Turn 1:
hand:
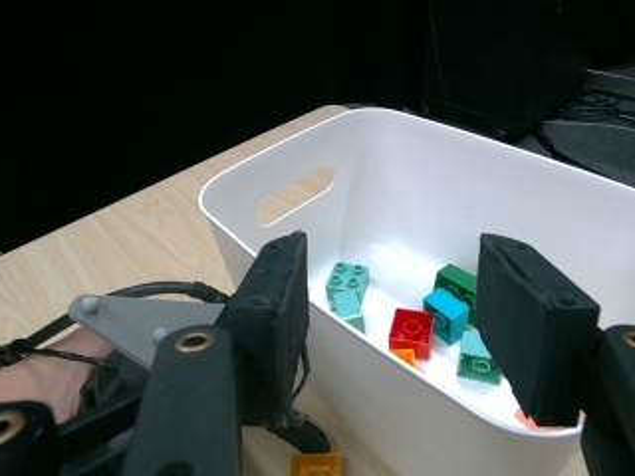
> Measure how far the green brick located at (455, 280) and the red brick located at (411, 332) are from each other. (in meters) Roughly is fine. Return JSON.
{"answer_m": 0.06}
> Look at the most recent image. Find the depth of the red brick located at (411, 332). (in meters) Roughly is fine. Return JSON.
{"answer_m": 0.33}
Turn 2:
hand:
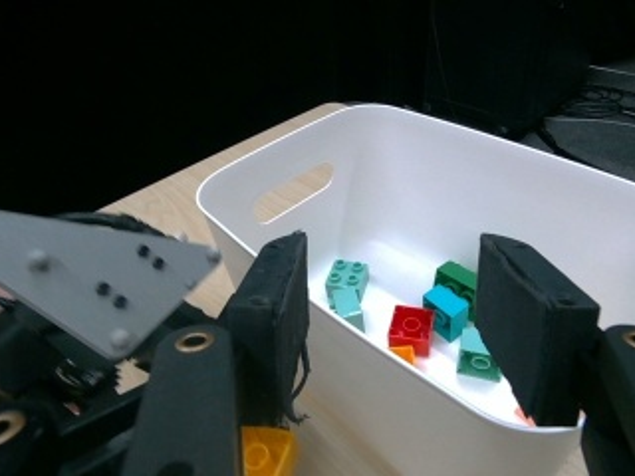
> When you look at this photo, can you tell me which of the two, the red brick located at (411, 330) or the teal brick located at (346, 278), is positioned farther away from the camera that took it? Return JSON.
{"answer": "teal brick"}
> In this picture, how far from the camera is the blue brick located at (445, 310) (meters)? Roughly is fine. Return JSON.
{"answer_m": 0.32}
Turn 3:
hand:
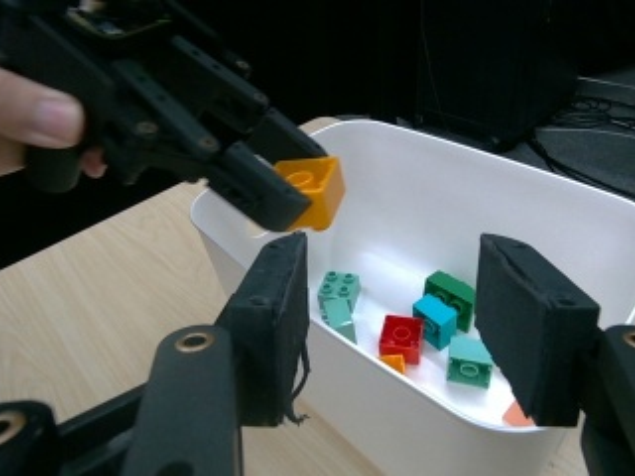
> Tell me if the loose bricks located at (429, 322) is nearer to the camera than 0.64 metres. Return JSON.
{"answer": true}
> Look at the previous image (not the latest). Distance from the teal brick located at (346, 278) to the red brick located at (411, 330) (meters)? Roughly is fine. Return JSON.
{"answer_m": 0.08}
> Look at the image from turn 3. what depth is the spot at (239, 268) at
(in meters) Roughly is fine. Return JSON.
{"answer_m": 0.25}
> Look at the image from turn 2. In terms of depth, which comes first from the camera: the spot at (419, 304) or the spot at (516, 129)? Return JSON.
{"answer": "spot at (419, 304)"}
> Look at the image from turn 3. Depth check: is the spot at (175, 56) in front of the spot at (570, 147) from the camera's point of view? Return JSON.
{"answer": true}
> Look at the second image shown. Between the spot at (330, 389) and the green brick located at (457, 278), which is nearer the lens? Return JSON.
{"answer": "spot at (330, 389)"}
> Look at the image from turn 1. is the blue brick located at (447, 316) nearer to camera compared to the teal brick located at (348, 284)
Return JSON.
{"answer": true}
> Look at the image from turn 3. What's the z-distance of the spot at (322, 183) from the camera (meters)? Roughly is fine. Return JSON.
{"answer_m": 0.19}
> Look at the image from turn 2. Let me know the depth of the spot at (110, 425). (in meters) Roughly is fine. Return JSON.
{"answer_m": 0.07}
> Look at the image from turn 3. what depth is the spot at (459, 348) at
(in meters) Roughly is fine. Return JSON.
{"answer_m": 0.30}
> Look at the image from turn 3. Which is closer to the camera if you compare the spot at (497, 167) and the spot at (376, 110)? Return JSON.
{"answer": "spot at (497, 167)"}
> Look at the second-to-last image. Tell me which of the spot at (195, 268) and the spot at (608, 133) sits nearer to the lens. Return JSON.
{"answer": "spot at (195, 268)"}
